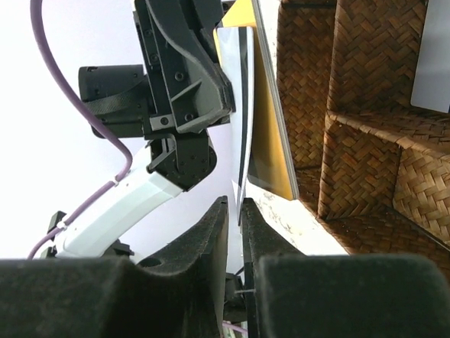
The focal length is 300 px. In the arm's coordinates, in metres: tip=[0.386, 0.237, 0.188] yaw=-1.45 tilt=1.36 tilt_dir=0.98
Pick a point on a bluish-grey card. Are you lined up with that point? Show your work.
Bluish-grey card: pixel (447, 54)
Going straight down, the gripper lands: right of the picture
Error right in the picture ≈ -0.033 m
Error up in the picture ≈ 0.082 m
Picture right, in the arm's axes = (cos(yaw), sin(yaw)) = (cos(-1.45), sin(-1.45)) = (0.121, -0.993)
Picture up, in the arm's axes = (-sin(yaw), cos(yaw)) = (0.993, 0.121)
Move = error right * picture right + error up * picture up = -0.033 * (0.121, -0.993) + 0.082 * (0.993, 0.121) = (0.077, 0.043) m
Target = tip + move = (0.386, 0.237) + (0.077, 0.043) = (0.463, 0.280) m
Distance to move = sqrt(0.077^2 + 0.043^2) = 0.088 m
Lined up (within 0.02 m)? 0.088 >= 0.02, so no
